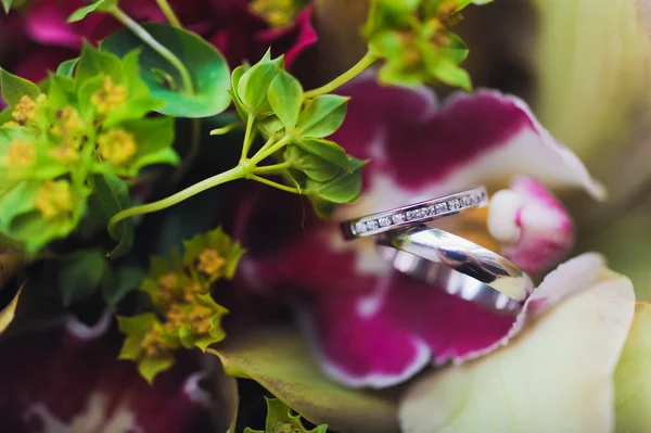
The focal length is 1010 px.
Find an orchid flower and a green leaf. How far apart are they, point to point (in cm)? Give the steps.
Orchid flower: pixel (396, 175), depth ≈ 15.0 cm
Green leaf: pixel (193, 61), depth ≈ 13.3 cm
Difference across the image ≈ 3.2 cm
Depth difference = 15.0 - 13.3 = 1.7 cm
Distance = √(difference across the image² + depth difference²) = √(3.2² + 1.7²) = 3.6 cm
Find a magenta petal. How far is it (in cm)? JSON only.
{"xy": [451, 140], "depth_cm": 14.7}
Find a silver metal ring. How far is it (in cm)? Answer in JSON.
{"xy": [457, 267], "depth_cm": 13.5}
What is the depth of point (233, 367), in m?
0.126
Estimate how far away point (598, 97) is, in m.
0.141
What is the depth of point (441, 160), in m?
0.148
